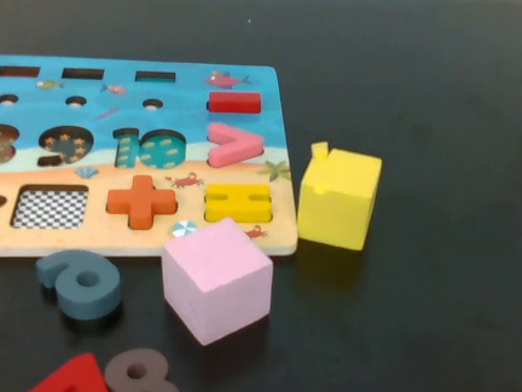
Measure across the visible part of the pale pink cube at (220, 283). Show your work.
Actual span ≈ 4.1 cm
Edges: (195, 233), (242, 327)
Span in the image = sqrt((242 - 195)^2 + (327 - 233)^2) = 105 px
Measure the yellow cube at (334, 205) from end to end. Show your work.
Actual span ≈ 4.4 cm
Edges: (326, 243), (347, 151)
Span in the image = sqrt((347 - 326)^2 + (243 - 151)^2) = 94 px
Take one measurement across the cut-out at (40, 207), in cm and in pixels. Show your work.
Actual span ≈ 3.0 cm
Edges: (16, 207), (85, 207)
Span in the image = 85 - 16 = 69 px
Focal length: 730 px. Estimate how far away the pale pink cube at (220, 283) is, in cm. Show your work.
Distance from the camera = focal length * actual span / span in the image = 730 * 4.1 / 105 = 28.5 cm
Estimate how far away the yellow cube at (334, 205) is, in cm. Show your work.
Distance from the camera = focal length * actual span / span in the image = 730 * 4.4 / 94 = 34.2 cm
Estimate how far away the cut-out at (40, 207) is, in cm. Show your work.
Distance from the camera = focal length * actual span / span in the image = 730 * 3.0 / 69 = 31.7 cm
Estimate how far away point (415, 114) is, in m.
0.43
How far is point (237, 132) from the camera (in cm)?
38.5
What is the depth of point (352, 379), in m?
0.27
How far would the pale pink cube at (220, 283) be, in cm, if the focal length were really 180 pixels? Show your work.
Distance from the camera = focal length * actual span / span in the image = 180 * 4.1 / 105 = 7.0 cm
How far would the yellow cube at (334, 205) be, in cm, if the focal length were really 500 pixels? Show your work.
Distance from the camera = focal length * actual span / span in the image = 500 * 4.4 / 94 = 23.4 cm
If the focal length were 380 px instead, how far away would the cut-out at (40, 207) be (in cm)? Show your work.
Distance from the camera = focal length * actual span / span in the image = 380 * 3.0 / 69 = 16.5 cm
